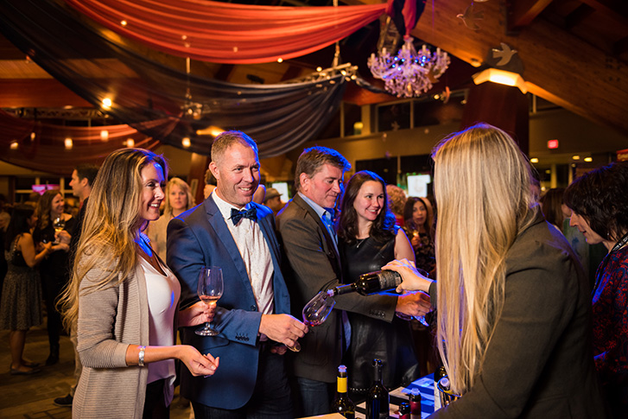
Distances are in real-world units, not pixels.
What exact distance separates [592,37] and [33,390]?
6.37 meters

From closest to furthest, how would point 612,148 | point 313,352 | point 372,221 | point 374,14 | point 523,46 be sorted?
1. point 313,352
2. point 372,221
3. point 374,14
4. point 523,46
5. point 612,148

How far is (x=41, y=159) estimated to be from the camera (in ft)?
16.4

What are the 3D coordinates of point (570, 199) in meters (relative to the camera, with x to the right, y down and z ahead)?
(1.20, -0.04, 2.14)

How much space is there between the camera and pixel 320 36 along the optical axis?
3.41 metres

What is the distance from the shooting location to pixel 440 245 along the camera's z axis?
1.20 meters

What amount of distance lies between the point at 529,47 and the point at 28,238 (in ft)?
18.2

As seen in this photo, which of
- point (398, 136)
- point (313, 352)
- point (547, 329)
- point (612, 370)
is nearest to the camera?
point (547, 329)

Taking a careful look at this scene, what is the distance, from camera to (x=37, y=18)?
2416 mm

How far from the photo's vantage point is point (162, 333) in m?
1.74

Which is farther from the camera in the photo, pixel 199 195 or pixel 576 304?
pixel 199 195

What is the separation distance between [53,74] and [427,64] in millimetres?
5730

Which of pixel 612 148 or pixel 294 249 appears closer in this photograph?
pixel 294 249

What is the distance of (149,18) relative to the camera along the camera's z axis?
8.96ft

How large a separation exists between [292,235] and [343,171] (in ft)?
1.49

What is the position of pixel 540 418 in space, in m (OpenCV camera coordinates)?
(0.53, 0.49, 1.07)

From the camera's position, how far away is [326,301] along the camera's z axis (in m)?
1.83

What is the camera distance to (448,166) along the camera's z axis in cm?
116

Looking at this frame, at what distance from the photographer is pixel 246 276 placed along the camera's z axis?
6.37ft

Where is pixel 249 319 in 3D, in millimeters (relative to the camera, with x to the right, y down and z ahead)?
(-254, 430, 1793)

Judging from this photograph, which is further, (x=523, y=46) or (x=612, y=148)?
(x=612, y=148)

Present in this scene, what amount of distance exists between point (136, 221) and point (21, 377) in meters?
4.08

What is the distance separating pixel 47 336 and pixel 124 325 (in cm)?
587
